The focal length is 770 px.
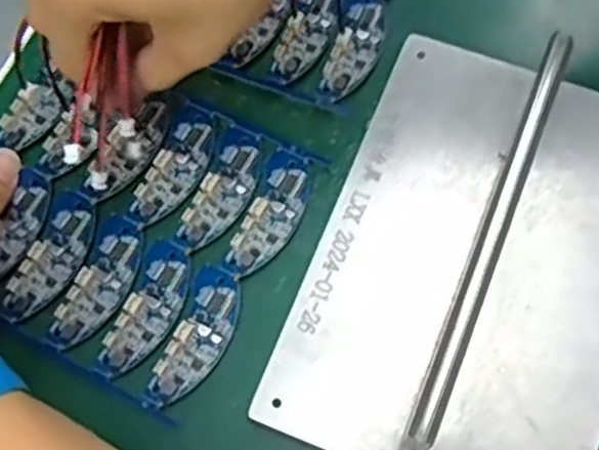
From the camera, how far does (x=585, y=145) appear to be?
1.158ft

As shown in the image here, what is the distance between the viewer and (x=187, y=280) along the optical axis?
352mm

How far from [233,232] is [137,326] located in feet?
0.197

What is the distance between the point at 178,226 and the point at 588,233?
0.187 m

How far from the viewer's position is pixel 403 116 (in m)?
0.365

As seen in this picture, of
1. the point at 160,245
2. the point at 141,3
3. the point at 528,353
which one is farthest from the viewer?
the point at 160,245

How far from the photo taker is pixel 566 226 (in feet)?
1.128

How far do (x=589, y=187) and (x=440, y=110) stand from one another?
7.7 centimetres

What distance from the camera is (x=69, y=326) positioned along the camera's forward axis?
0.348m

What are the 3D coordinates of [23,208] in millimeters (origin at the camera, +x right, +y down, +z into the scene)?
(-131, -8, 372)

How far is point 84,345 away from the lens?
0.347 metres

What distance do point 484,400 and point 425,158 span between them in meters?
0.113

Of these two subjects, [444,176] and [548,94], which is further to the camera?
[444,176]

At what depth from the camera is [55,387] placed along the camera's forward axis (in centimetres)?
34.3

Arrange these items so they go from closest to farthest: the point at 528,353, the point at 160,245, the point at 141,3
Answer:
1. the point at 141,3
2. the point at 528,353
3. the point at 160,245

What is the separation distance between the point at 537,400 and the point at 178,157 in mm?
196

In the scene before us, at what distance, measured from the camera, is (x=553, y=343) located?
0.325 metres

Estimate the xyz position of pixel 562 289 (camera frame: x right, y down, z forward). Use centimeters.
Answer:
(11.6, 2.8, 33.4)

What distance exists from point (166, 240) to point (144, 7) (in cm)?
11.5

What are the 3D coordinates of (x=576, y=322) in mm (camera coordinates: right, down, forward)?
(120, 42, 328)

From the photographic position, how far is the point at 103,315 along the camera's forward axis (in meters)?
0.350

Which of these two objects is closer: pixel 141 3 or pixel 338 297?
pixel 141 3
